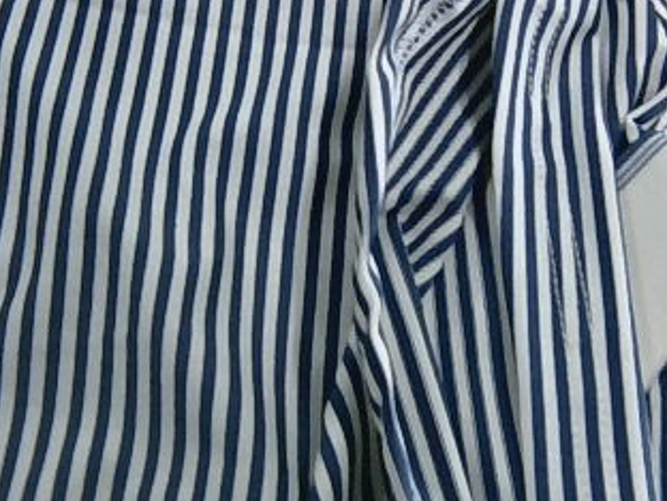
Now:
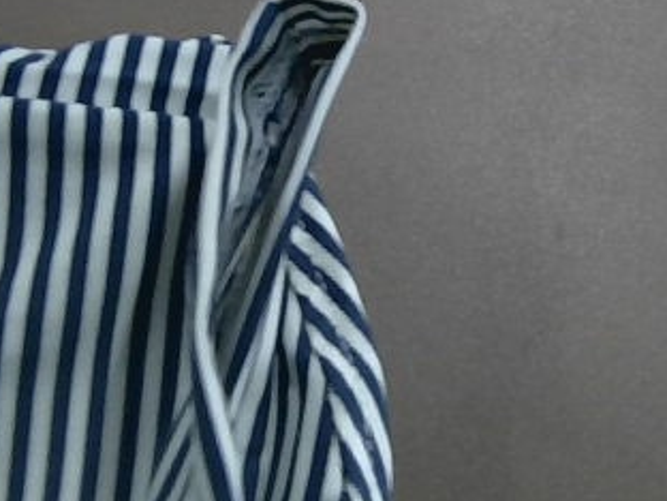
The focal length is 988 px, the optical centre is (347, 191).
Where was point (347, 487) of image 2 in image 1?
out of view
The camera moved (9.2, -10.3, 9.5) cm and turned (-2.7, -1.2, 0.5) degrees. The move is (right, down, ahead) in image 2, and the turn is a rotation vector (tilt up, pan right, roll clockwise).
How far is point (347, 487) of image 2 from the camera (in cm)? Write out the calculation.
Same point in image 1: out of view, so can't triangulate
Depth ~ 16.7 cm
